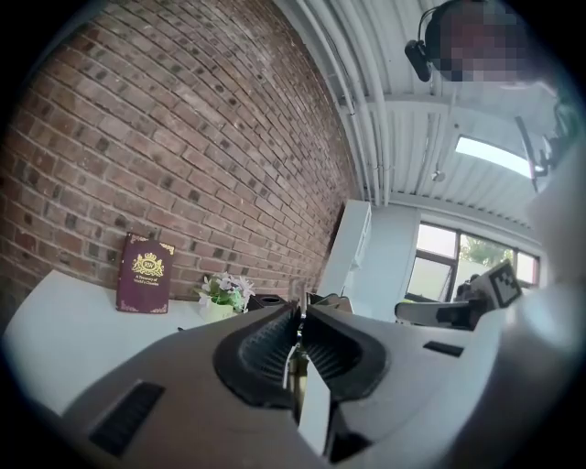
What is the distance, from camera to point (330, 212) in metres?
1.38

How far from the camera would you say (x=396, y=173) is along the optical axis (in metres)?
1.93

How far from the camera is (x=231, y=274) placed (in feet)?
2.03

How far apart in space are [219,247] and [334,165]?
1.23 m

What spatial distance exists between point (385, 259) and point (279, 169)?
7.581ft

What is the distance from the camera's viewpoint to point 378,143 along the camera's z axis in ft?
4.75

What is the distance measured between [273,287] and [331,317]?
880 mm

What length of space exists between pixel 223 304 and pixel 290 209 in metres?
0.65

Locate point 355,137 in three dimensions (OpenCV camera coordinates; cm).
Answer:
(72.7, -115.8, 138.5)

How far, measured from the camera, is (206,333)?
0.187 ft

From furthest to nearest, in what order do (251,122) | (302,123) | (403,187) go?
1. (403,187)
2. (302,123)
3. (251,122)

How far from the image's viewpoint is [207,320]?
15.36 inches

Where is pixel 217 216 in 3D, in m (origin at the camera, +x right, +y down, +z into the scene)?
(-0.316, -0.070, 0.515)

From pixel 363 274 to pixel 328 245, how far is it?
122.8cm

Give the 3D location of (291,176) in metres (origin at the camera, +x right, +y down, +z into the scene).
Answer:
(-0.022, -0.355, 0.810)

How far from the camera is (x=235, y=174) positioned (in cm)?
53.4

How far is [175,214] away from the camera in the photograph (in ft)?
1.27

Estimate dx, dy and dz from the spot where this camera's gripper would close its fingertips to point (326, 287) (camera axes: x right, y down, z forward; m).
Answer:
(0.310, 0.491, 1.227)

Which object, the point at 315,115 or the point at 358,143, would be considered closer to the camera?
the point at 315,115

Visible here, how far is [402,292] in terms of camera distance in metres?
1.84

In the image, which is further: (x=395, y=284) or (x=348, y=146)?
(x=395, y=284)

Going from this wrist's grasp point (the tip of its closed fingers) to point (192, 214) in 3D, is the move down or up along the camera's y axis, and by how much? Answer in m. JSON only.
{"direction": "up", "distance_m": 0.124}

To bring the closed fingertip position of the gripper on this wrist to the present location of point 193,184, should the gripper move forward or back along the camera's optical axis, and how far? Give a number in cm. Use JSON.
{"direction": "forward", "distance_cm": 30.4}

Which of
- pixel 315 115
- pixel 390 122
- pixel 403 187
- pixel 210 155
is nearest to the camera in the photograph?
pixel 210 155

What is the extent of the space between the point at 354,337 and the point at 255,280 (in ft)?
2.54

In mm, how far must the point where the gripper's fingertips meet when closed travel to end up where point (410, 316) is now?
169

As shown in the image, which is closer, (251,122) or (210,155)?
(210,155)
